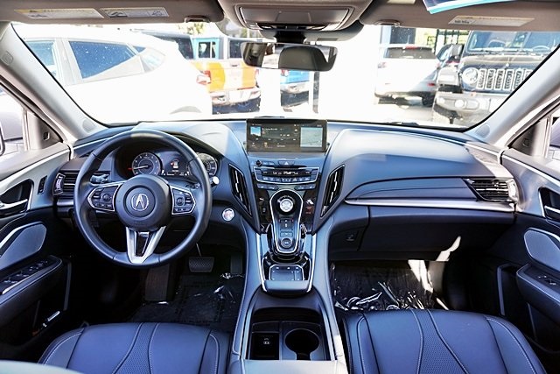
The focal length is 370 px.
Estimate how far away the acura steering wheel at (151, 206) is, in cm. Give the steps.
Opposite edges: (73, 199), (212, 199)
Real span ≈ 38.2 cm
Span in the image = 212 - 73 = 139 px
Depth = focal length * real span / span in the image = 370 * 38.2 / 139 = 101.7 cm
